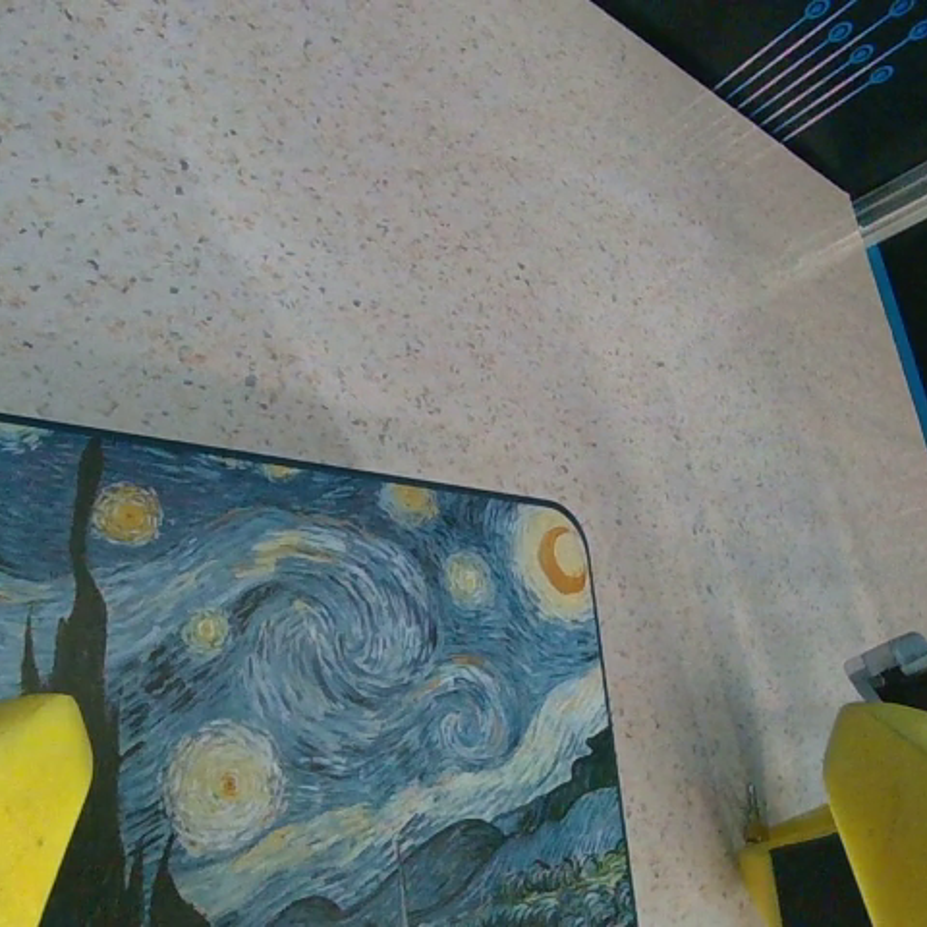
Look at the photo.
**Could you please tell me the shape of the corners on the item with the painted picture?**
Rounded

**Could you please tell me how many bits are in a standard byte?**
Eight bits

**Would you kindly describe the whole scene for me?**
A flat item printed with a swirling night-sky painting lies on a pale speckled surface. Yellow gripper fingers reach in from the lower left and lower right. At the upper right there is a dark area with thin blue and pale lines ending in small circles.

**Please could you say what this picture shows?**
It shows a robot gripper's view of a speckled surface with an item bearing a Starry Night-style painting, between yellow fingers.

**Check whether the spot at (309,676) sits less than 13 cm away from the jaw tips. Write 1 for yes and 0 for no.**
1

